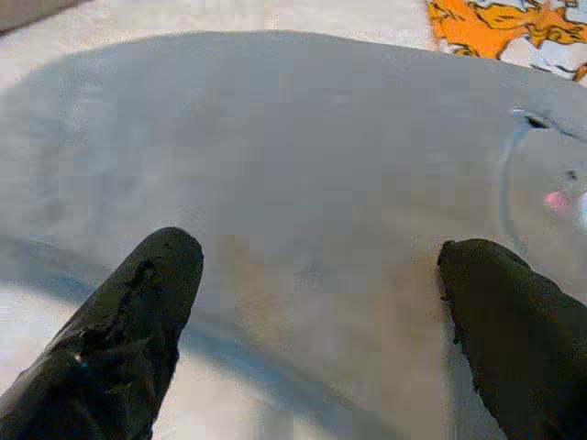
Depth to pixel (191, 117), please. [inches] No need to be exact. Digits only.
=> 7
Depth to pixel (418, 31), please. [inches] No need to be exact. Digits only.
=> 24
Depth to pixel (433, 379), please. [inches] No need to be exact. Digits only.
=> 4
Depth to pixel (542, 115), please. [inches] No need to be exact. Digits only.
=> 6
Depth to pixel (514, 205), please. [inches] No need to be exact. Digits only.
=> 5
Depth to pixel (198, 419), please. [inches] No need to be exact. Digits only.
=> 8
